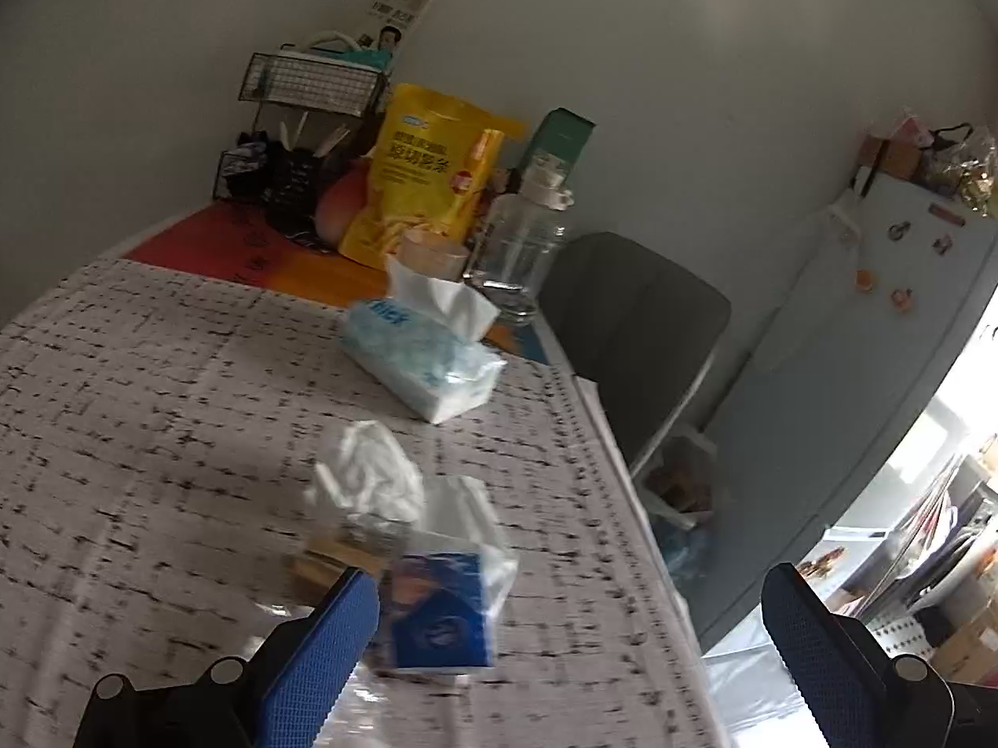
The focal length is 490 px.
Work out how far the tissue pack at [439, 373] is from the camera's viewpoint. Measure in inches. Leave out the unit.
16.2
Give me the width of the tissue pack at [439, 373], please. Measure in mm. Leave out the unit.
77
